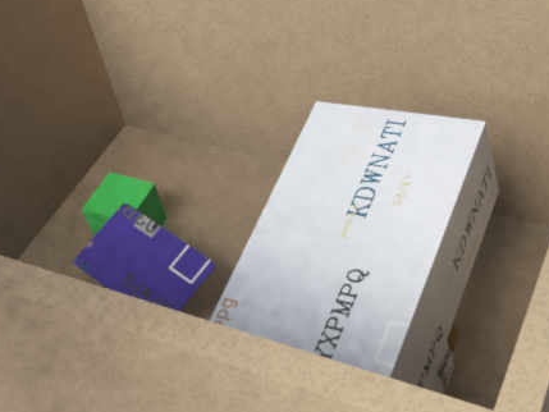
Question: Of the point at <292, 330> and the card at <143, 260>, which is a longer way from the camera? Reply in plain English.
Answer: Farther: the card at <143, 260>

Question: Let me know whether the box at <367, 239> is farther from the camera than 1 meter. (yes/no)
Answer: no

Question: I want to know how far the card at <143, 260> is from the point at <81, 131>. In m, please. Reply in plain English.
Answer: ~0.144 meters

